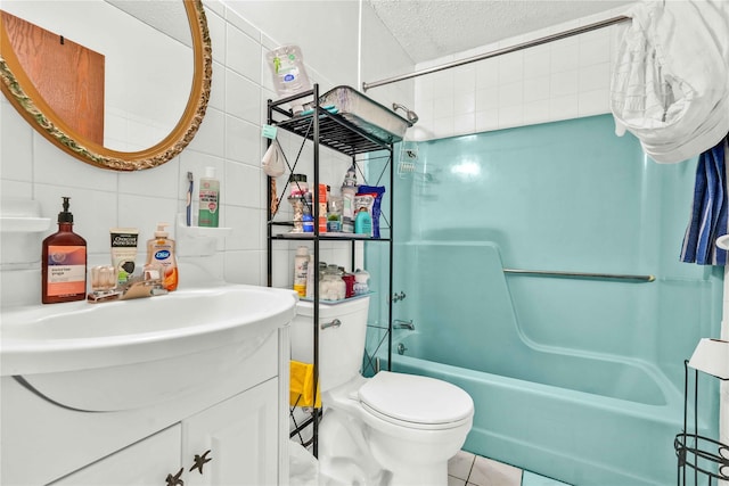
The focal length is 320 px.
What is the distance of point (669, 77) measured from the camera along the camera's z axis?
950mm

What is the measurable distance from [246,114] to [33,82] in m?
0.53

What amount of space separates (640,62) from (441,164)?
49.4 inches

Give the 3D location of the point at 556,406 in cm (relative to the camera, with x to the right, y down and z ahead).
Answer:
(78, 67, 130)

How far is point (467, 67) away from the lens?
7.18 ft

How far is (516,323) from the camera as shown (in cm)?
192

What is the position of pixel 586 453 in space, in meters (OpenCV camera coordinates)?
(0.86, 0.82, 1.25)

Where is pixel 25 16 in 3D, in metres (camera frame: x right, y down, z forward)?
(-0.67, -0.45, 0.63)

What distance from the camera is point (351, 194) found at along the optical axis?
4.43ft

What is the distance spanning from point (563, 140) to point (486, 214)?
1.98 ft

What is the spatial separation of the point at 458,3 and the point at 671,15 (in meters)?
1.15

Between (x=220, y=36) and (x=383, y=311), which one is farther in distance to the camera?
(x=383, y=311)

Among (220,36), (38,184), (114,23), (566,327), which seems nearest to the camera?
(38,184)

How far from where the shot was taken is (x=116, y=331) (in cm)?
63

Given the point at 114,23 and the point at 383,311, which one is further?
the point at 383,311

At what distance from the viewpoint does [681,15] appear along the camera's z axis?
0.91 meters

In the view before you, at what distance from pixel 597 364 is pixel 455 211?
1.17 meters

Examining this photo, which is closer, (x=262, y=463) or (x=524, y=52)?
(x=262, y=463)

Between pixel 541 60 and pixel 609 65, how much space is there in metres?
0.36

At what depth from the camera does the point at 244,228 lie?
108cm

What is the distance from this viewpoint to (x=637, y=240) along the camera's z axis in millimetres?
1738

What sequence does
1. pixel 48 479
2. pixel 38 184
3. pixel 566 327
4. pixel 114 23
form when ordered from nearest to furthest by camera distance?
pixel 48 479
pixel 38 184
pixel 114 23
pixel 566 327

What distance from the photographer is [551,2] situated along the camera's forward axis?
1.81 meters
